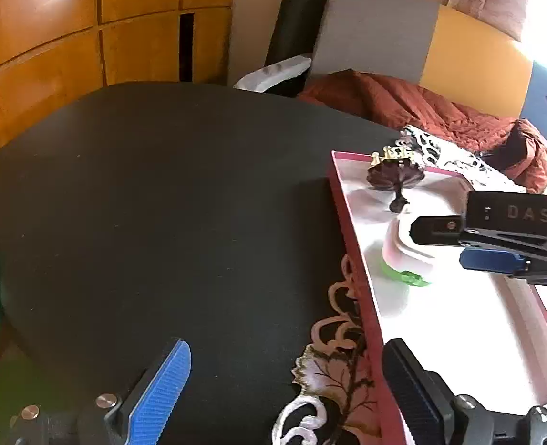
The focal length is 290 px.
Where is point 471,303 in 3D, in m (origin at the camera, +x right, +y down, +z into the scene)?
(0.178, 0.068, 0.213)

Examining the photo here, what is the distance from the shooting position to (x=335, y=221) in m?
0.279

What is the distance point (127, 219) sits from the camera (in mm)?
260

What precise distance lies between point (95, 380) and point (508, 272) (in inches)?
12.04

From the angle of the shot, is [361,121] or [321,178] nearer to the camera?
[321,178]

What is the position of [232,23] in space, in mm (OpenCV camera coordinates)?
(-209, -982, 1190)

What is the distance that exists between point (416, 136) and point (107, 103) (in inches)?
22.95

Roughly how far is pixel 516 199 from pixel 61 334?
294mm

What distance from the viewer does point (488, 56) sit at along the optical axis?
666mm

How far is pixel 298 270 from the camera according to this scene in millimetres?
232

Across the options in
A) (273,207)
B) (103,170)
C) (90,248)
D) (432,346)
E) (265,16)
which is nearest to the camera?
(432,346)

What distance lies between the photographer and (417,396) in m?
0.071

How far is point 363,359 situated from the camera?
177 millimetres

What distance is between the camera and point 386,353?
99mm

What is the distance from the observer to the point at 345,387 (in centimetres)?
16.1

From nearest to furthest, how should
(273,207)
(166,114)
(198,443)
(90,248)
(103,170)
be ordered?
1. (198,443)
2. (90,248)
3. (273,207)
4. (103,170)
5. (166,114)

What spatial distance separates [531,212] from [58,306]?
0.309 meters

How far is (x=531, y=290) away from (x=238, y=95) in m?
0.549

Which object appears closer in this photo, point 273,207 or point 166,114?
point 273,207

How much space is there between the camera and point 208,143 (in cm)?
37.5

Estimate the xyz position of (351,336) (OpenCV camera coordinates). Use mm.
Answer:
(55, 79, 190)

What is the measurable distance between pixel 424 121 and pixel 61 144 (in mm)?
773

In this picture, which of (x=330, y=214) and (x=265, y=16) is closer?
(x=330, y=214)
